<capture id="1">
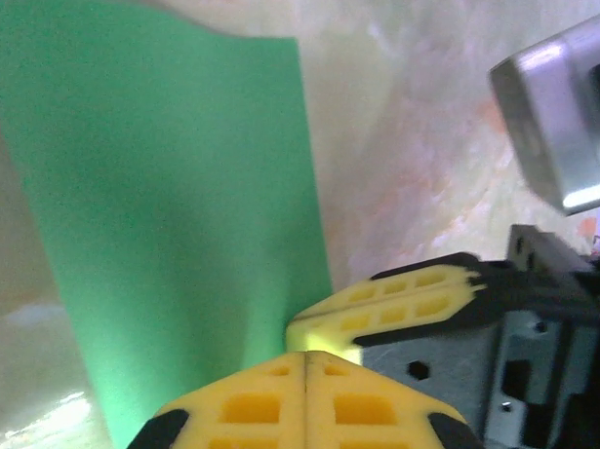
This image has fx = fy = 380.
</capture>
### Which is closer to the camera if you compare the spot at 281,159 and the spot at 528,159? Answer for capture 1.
The spot at 528,159

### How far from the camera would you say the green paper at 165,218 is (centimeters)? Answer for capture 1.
About 10.3 centimetres

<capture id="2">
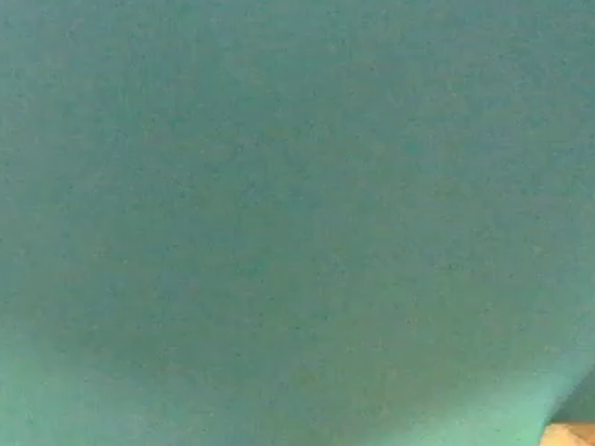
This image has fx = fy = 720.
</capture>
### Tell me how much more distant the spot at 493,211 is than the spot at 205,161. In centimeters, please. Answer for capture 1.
About 14.4 centimetres

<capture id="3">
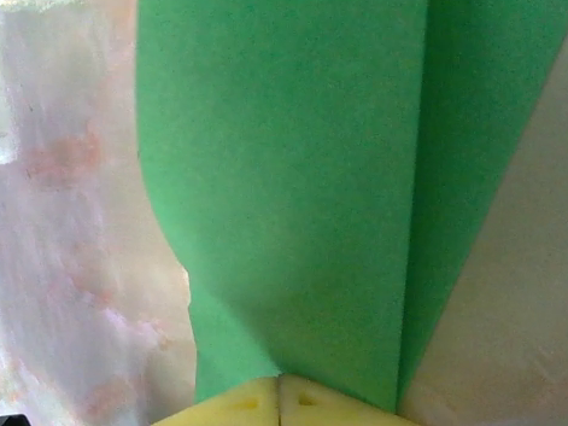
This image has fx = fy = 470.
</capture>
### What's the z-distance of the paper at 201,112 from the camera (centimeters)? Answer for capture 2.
About 7.2 centimetres

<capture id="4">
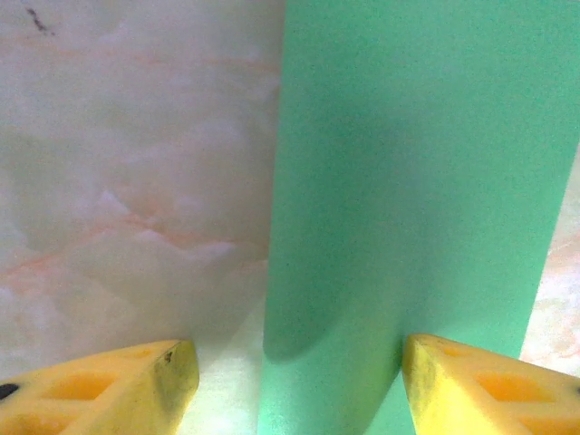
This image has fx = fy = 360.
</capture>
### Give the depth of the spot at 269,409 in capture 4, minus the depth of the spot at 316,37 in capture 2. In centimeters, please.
3.1 centimetres

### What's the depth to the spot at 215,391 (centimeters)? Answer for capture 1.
About 7.1 centimetres

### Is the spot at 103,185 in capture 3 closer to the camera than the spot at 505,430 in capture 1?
No

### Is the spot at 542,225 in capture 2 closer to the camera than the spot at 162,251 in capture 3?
Yes

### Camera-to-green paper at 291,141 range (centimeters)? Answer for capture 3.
About 7.7 centimetres

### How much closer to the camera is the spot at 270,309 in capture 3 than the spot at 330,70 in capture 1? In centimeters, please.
4.6 centimetres

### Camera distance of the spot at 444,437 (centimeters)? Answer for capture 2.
About 9.6 centimetres

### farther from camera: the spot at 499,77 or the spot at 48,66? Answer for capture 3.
The spot at 48,66

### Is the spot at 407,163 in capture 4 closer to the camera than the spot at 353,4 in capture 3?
No

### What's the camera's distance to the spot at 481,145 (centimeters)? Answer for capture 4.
About 9.0 centimetres

